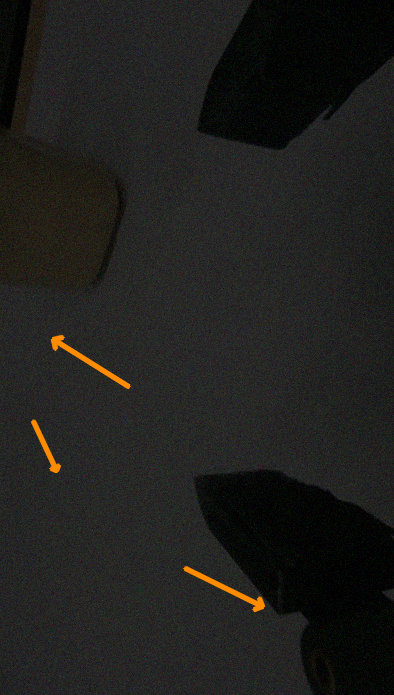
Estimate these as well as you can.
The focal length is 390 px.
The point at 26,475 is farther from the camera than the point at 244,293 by 0.19 meters.
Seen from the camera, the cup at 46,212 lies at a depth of 0.23 meters.
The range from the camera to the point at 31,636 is 0.39 meters.
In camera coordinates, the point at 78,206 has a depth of 0.24 meters.
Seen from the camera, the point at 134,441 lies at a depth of 0.26 meters.
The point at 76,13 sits 0.30 meters from the camera.
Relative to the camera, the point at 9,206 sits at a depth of 0.21 meters.
